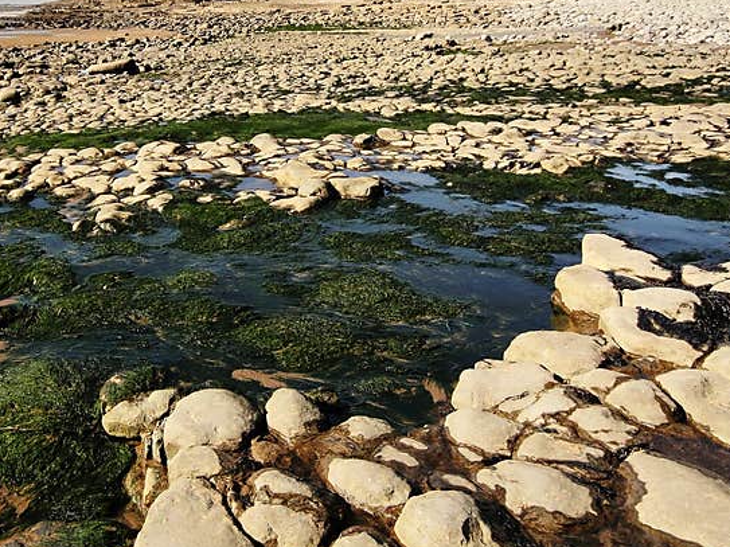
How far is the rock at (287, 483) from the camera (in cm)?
286.3
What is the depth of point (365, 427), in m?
3.34
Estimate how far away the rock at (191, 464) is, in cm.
307.4
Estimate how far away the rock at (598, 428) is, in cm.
318.6
